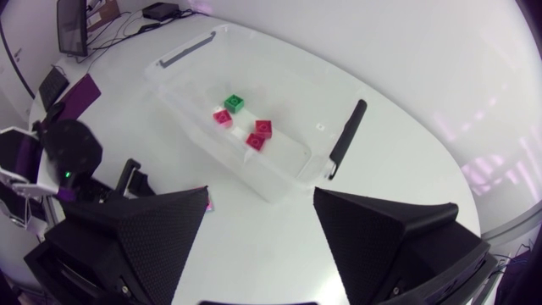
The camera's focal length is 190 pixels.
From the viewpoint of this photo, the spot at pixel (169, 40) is 23.4 inches away.
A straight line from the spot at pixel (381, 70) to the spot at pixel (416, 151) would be 10.2 inches long.
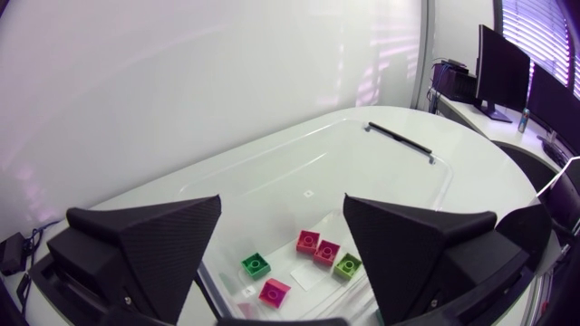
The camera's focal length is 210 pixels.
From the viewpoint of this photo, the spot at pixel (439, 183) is 7.8 inches away.
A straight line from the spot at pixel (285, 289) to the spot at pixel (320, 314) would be 2.6 inches long.
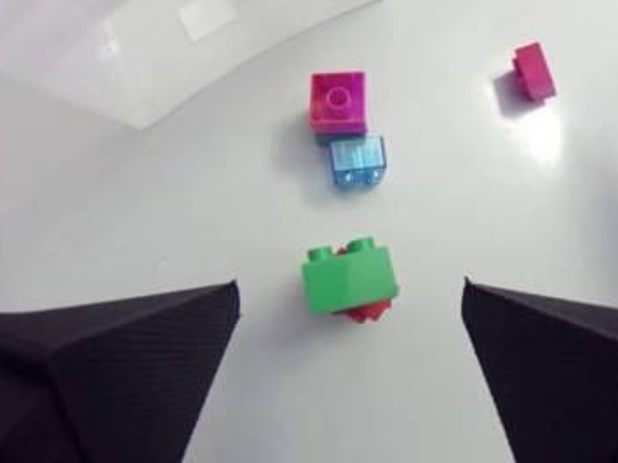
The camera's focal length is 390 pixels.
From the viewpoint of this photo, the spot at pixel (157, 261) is 10.3 inches away.
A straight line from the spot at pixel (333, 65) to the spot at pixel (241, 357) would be 8.2 inches long.
